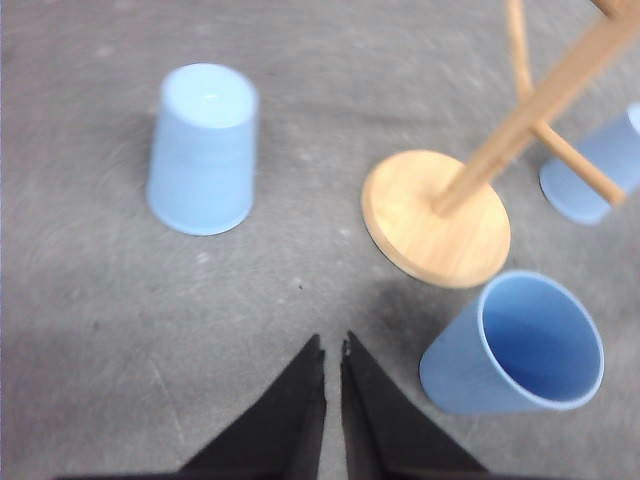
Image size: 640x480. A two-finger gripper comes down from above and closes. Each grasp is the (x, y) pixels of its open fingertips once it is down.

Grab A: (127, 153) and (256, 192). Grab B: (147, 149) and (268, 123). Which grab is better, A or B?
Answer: B

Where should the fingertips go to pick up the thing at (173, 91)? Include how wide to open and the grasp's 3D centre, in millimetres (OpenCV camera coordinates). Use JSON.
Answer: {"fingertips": [[140, 127], [268, 144]], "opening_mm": 86, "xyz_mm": [-88, -72, 318]}

